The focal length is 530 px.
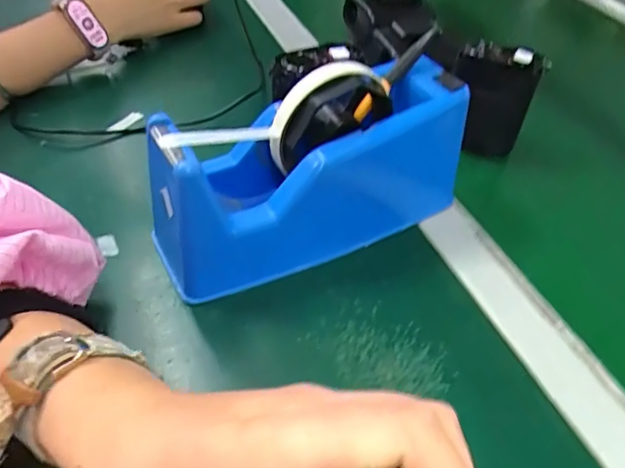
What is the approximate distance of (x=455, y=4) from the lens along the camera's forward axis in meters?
1.118

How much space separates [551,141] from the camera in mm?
997

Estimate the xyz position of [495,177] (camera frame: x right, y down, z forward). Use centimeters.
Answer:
(34.5, -10.6, 100.6)

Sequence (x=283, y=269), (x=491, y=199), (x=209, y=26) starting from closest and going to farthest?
(x=283, y=269) → (x=209, y=26) → (x=491, y=199)

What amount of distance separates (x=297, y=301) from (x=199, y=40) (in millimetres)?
391

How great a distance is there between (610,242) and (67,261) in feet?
3.530

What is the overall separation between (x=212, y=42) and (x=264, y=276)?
0.381 m

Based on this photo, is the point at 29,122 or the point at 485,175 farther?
the point at 485,175

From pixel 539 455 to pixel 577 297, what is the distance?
0.956m

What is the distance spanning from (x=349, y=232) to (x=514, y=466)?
0.161 metres

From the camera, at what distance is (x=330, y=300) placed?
0.322m

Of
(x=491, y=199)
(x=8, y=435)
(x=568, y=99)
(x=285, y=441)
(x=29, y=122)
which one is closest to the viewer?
(x=285, y=441)

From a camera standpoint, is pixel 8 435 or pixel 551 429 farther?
pixel 551 429

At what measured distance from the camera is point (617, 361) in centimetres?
110.3

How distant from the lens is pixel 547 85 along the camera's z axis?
3.028 feet

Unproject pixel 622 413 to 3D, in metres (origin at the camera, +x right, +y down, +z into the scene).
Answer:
(0.167, 0.097, 0.287)

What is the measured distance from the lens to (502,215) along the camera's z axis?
1064 millimetres

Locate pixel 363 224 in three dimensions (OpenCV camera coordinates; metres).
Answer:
(0.033, -0.006, 0.346)

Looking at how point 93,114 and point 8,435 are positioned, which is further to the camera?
point 93,114

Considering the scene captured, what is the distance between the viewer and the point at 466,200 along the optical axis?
103.0 centimetres

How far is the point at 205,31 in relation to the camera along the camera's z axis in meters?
0.600

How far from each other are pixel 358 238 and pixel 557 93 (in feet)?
2.461

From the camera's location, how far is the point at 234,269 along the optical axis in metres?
0.312
